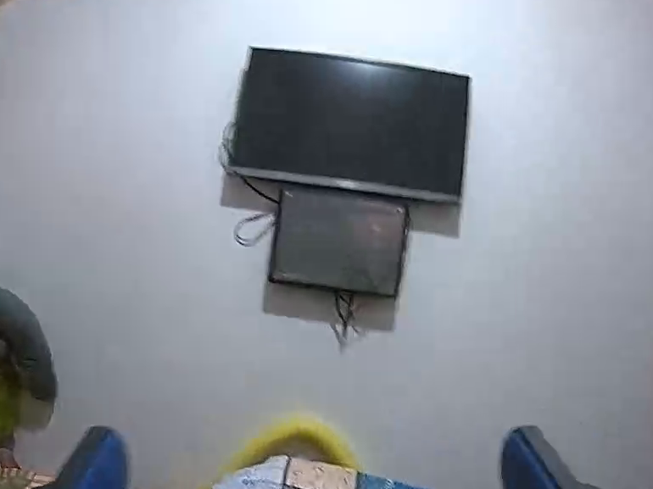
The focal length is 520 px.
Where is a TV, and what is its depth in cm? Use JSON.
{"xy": [320, 119], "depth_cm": 154.2}
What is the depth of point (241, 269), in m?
1.613
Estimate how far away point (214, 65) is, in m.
1.615
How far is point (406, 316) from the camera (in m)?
1.610
